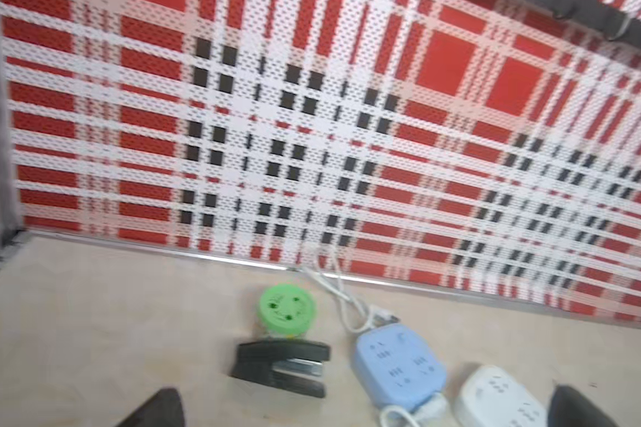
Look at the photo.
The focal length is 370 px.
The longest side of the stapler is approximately 9.4 cm.
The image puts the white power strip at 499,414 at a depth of 43.9 cm.
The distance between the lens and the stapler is 40.0 cm.
